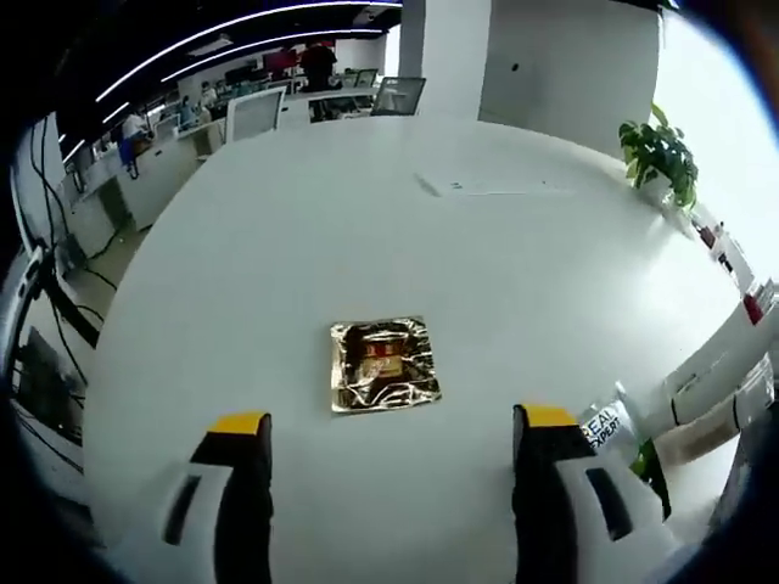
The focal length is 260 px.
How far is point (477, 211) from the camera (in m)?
0.28
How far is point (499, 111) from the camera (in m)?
2.38
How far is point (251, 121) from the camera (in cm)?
103.3
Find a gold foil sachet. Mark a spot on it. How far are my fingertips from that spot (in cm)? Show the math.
Where the fingertips would meet: pixel (389, 390), depth ≈ 12.4 cm
Gold foil sachet: pixel (382, 365), depth ≈ 15.0 cm
Ahead = object depth - fingertip depth = 15.0 - 12.4 = 2.6 cm
Right of the fingertips ≈ -0.4 cm
Down from the fingertips ≈ -0.6 cm
Total distance = √(ahead² + right² + down²) = √(2.6² + (-0.4)² + (-0.6)²) = 2.7 cm
